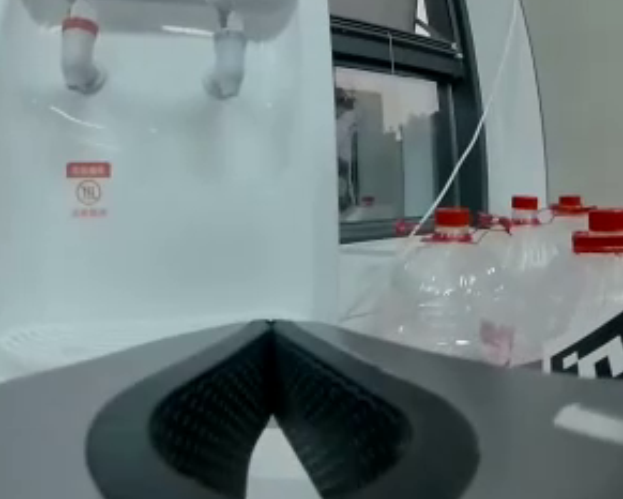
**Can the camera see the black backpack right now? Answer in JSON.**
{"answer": false}

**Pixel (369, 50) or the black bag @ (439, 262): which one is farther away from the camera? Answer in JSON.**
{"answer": null}

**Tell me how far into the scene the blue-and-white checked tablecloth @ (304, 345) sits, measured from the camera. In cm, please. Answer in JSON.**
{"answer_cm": null}

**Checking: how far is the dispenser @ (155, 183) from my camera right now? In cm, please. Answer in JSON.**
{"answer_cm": 23.0}

